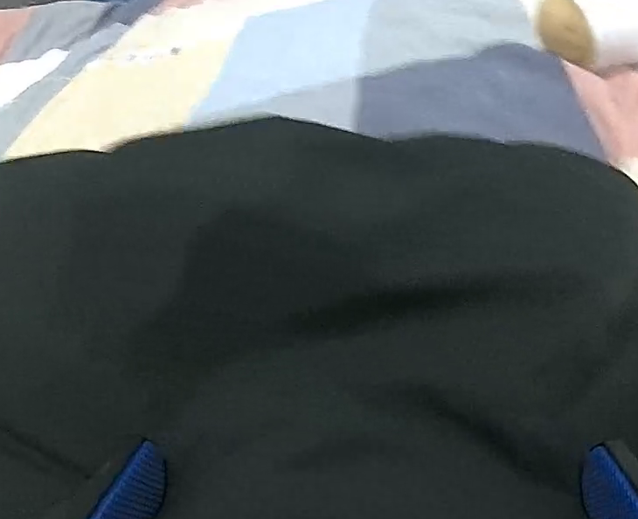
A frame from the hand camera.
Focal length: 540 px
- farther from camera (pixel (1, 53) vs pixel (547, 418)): pixel (1, 53)
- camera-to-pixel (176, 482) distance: 4.3 inches
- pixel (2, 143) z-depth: 22.5 inches
